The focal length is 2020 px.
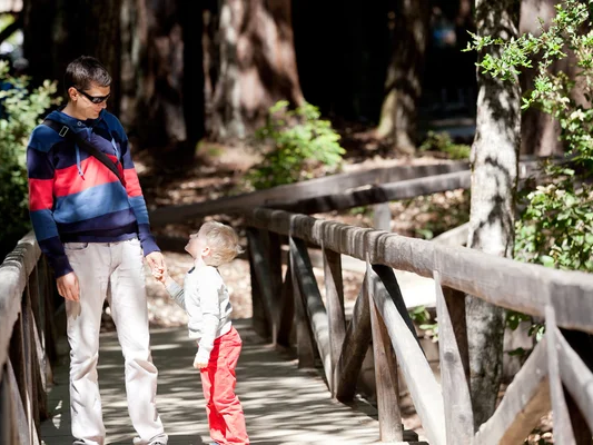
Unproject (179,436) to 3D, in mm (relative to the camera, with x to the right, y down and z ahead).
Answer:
(-601, 1102, 10398)

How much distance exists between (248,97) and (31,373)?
21.4 meters

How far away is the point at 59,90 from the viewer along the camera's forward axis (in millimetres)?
33698

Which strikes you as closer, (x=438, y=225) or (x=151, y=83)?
(x=438, y=225)

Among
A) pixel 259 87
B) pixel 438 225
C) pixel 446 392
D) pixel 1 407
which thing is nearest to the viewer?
pixel 1 407

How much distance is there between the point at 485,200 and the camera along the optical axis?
40.8ft

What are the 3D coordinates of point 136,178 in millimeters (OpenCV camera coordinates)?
(-735, -202, 9270)

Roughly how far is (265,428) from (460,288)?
3331 mm

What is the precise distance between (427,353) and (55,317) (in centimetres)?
297

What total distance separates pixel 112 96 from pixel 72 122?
75.7 feet

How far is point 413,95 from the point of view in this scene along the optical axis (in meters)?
35.1

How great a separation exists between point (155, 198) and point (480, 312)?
15986 mm

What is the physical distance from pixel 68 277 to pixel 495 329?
427 centimetres

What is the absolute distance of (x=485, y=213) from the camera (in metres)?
12.4

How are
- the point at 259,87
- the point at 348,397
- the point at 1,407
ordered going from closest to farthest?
the point at 1,407 → the point at 348,397 → the point at 259,87

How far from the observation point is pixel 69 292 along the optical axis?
8.75 metres

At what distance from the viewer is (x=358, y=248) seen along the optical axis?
10268 mm

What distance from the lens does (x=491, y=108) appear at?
1232 cm

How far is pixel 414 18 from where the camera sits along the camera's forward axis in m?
34.6

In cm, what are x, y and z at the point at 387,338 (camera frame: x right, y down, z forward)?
(44, 56, 976)

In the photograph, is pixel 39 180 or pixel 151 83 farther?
pixel 151 83

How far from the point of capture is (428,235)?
24.5 meters
